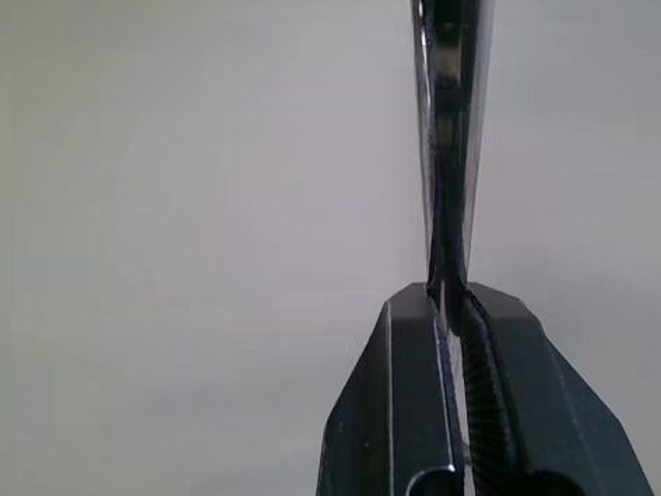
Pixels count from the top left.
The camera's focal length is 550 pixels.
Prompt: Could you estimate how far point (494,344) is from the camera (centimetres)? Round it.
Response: 7 centimetres

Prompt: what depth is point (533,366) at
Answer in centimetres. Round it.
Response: 7 centimetres

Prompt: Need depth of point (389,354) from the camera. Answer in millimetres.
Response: 73 millimetres

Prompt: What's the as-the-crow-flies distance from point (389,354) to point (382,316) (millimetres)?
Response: 10 millimetres

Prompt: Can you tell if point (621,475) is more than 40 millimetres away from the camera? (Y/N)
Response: Y

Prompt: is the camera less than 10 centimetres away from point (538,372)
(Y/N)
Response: Y

